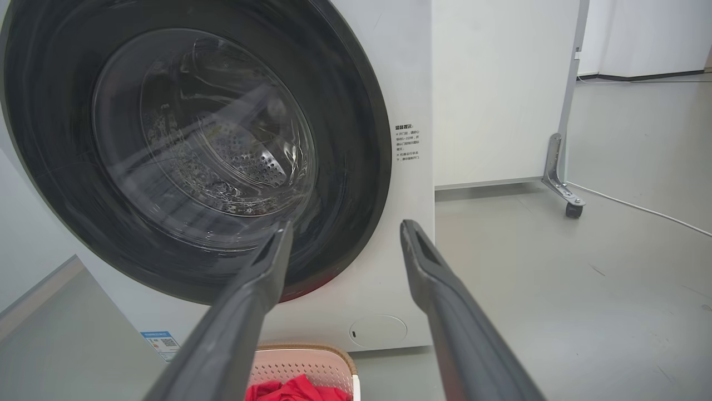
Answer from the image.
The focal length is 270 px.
[request] From this vantage point, how far off is the basket @ (301, 364)? Round it.
[reply] ~48 cm
[request] I'm trying to figure out how much farther back pixel (540, 273) is than pixel (119, 264). Any idea? Round it.
[reply] ~29 cm
[request] The basket @ (301, 364) to pixel (83, 200), how far? Round it.
[reply] ~41 cm
